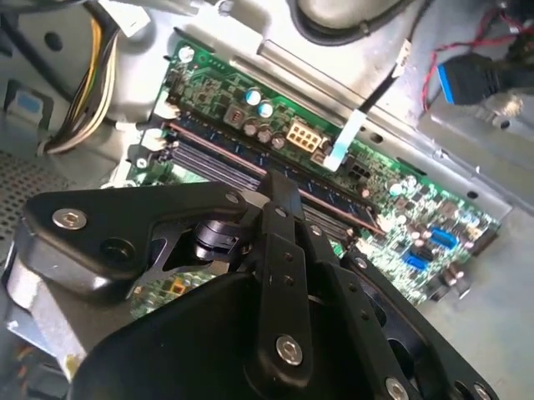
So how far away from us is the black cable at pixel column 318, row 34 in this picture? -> 18.4 cm
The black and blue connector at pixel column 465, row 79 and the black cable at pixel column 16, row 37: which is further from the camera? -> the black cable
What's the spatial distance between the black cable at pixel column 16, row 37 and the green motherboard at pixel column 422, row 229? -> 27.9 cm
